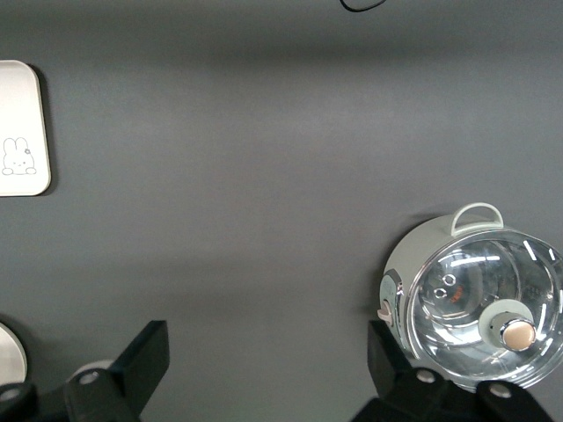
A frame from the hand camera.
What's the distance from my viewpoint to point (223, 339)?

The camera is 62.5 centimeters from point (223, 339).

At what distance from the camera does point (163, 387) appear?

64.2 centimeters, roughly.

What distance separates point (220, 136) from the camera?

57.0 centimeters or so.

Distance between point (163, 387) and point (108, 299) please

Straight line: 19.7 centimeters.

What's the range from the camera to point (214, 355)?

The depth is 63.0 centimeters.

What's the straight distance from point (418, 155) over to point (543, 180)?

About 21.8 centimeters.

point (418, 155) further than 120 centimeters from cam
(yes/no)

No.

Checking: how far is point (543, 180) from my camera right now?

About 57.0 centimeters.

